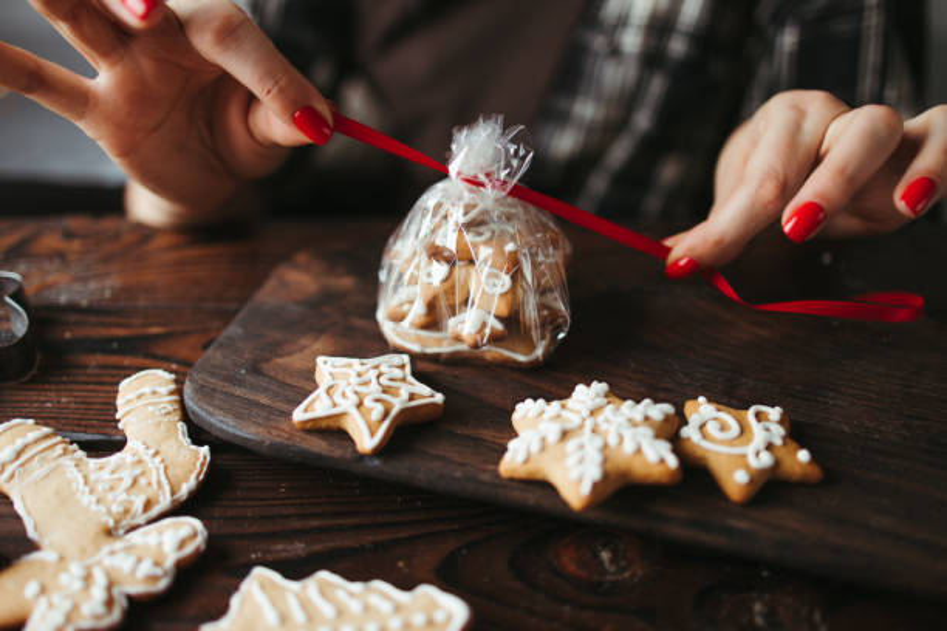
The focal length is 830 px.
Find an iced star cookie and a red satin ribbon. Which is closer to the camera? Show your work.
Iced star cookie: pixel (591, 444), depth ≈ 31.1 cm
Red satin ribbon: pixel (659, 251), depth ≈ 42.6 cm
Compare the depths: 31.1 < 42.6
Closer to the camera: iced star cookie
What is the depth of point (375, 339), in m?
0.401
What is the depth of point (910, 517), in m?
0.304
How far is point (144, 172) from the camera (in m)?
0.431
